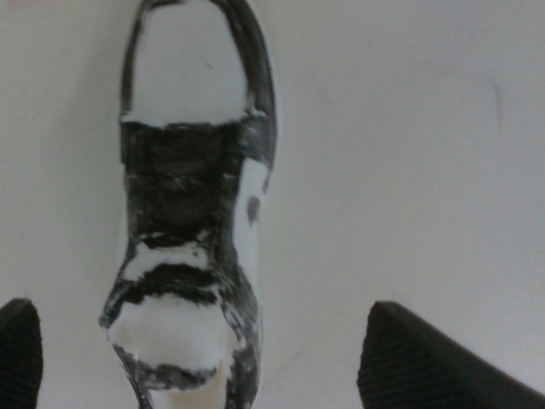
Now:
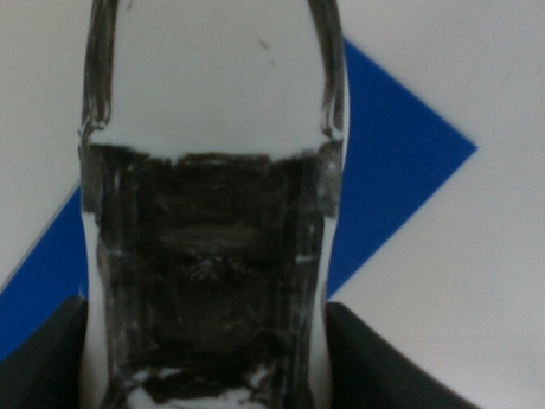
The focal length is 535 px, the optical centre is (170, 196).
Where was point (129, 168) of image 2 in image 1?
moved
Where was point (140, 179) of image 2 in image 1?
moved
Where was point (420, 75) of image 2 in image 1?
out of view
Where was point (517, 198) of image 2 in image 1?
out of view
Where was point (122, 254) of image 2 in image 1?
moved
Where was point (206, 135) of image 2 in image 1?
moved
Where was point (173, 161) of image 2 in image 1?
moved
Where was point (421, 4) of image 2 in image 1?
out of view
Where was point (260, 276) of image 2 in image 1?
moved
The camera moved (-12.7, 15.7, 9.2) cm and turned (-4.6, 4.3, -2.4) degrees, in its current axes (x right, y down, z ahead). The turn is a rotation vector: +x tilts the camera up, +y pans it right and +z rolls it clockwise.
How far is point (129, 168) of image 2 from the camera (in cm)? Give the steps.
Same point in image 1: it moved, so can't triangulate
Estimated depth ~ 8.9 cm
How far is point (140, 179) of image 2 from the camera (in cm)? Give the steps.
Same point in image 1: it moved, so can't triangulate
Estimated depth ~ 8.8 cm
